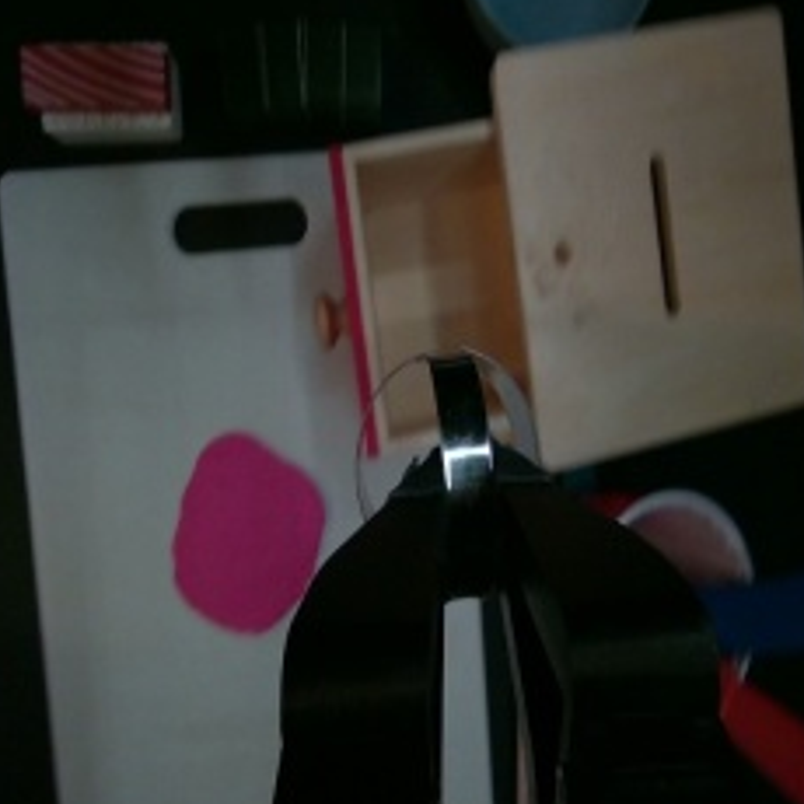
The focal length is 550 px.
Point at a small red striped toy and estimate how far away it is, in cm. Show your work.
Location: (103, 78)
Edges: (22, 92), (176, 92)
Apparent span = 176 − 22 = 154 px
True span ≈ 8.4 cm
Depth = focal length × true span / apparent span = 550 × 8.4 / 154 = 30.0 cm
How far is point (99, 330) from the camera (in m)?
0.332
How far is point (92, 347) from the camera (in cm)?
33.2
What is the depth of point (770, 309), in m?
0.264
